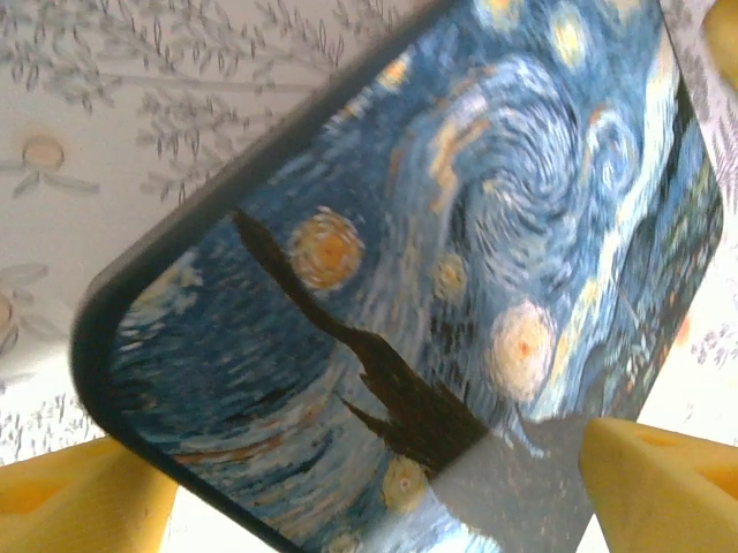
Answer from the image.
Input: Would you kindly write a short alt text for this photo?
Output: Starry Night-style rectangular object near yellow gripper fingers
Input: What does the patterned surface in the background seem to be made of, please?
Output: Possibly printed fabric
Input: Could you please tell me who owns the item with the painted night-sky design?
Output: I'm afraid the photo can't show who owns it.
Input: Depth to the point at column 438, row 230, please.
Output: 8.8 centimeters.
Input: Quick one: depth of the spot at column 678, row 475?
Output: 6.7 centimeters.
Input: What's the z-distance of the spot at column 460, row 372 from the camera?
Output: 9.3 centimeters.
